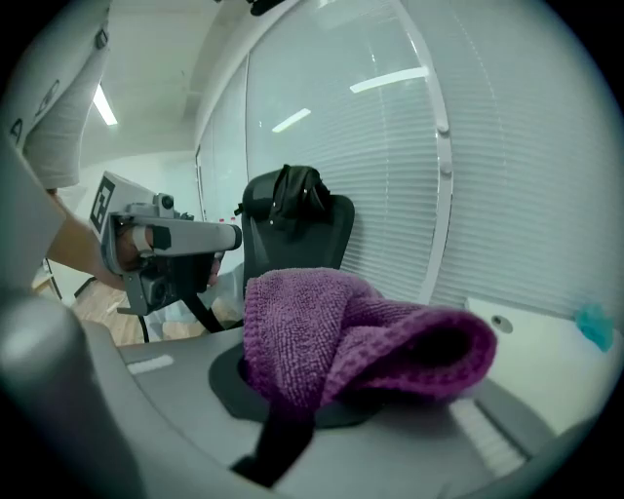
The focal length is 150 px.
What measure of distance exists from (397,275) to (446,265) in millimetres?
166

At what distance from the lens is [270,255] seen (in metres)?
0.621

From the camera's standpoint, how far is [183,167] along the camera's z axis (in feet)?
8.687

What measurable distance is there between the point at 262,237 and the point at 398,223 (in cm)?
54.1

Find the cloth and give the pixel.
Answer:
[341,335]

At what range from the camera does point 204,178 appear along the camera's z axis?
2.164 metres

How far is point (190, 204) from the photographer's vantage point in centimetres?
297.5

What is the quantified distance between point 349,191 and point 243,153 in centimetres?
96.9

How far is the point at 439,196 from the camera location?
32.4 centimetres

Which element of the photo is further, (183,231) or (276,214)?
(276,214)

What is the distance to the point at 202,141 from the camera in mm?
2040

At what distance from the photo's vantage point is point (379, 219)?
47.9 centimetres

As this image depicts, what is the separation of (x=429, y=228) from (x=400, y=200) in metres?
0.125

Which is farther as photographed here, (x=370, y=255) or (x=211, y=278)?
(x=370, y=255)

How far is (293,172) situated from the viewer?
0.494 metres

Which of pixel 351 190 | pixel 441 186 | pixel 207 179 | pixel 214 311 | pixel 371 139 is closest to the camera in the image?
pixel 441 186

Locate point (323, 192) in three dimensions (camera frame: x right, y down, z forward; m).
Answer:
(0.047, -0.183, 0.495)

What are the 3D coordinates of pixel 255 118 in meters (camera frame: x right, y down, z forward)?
(-0.369, -0.871, 0.793)
